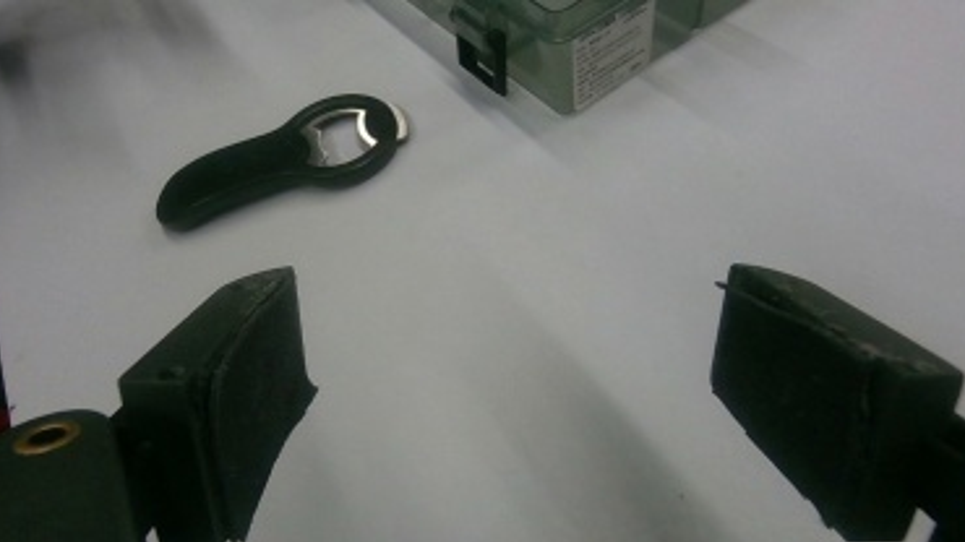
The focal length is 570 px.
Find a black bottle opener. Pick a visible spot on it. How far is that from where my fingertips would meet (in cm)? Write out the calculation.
Where the fingertips would meet: at (513, 345), depth ≈ 11.2 cm
Black bottle opener: at (275, 162), depth ≈ 20.6 cm
Forward = object depth - fingertip depth = 20.6 - 11.2 = 9.4 cm
Right of the fingertips ≈ -7.9 cm
Down from the fingertips ≈ -6.1 cm
Total distance = √(forward² + right² + down²) = √(9.4² + (-7.9)² + (-6.1)²) = 13.7 cm
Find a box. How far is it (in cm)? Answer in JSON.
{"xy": [572, 45], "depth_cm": 17.6}
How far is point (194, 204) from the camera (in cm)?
20.4
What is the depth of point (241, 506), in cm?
7.4
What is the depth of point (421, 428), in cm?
15.3
